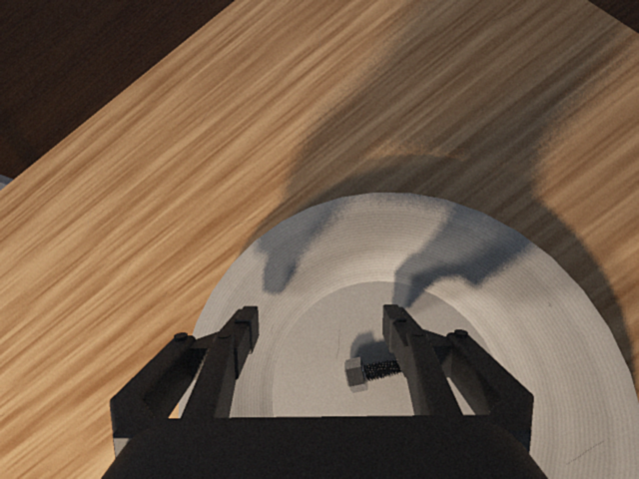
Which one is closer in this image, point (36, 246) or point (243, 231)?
point (243, 231)

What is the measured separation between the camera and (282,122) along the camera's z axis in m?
0.213

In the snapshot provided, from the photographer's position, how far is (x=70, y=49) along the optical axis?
5.547ft

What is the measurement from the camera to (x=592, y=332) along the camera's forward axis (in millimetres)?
136

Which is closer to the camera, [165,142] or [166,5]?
[165,142]

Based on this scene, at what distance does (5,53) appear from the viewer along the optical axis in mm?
1793

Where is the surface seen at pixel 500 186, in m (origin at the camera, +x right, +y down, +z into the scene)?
(0.090, -0.027, 0.176)

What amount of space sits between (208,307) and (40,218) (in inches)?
6.13

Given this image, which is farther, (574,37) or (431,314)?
(574,37)

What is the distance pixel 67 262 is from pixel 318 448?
0.227 meters

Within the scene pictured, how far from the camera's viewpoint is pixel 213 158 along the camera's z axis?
21.8 centimetres

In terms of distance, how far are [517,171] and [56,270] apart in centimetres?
27.5

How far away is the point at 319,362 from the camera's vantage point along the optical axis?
171 mm

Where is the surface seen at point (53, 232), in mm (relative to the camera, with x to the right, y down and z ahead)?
(-175, -5, 232)

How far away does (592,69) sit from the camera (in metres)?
0.179

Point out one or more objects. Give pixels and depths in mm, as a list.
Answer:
- plate [445, 288]: 164 mm
- bolt [367, 372]: 156 mm

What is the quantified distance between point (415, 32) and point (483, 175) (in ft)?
0.319

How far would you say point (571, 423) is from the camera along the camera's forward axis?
5.35 inches
